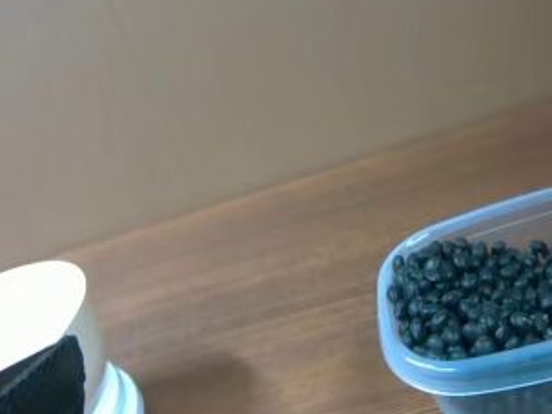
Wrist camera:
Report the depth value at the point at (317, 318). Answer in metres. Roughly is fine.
0.43 metres

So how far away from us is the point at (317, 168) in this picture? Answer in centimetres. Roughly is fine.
65 centimetres

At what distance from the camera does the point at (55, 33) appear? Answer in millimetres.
606 millimetres

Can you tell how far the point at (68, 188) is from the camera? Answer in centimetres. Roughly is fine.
70 centimetres

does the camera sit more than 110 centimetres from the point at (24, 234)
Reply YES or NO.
NO

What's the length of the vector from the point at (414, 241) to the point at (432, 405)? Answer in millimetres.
90 millimetres

